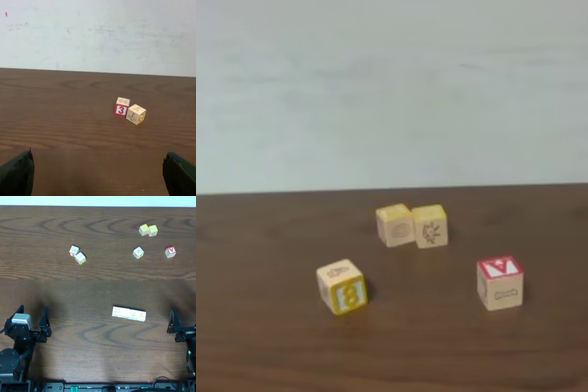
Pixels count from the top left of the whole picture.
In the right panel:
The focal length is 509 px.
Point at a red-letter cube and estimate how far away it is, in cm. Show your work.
Location: (498, 281)
Edge pixels: (500, 256), (500, 309)
Size in pixels = 309 - 256 = 53 px
True size ≈ 4.2 cm
Distance = focal length * true size / size in pixels = 509 * 4.2 / 53 = 40.3 cm
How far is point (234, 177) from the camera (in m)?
0.633
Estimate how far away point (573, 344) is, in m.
0.359
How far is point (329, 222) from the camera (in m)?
0.553
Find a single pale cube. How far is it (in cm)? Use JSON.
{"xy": [343, 288], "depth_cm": 39.9}
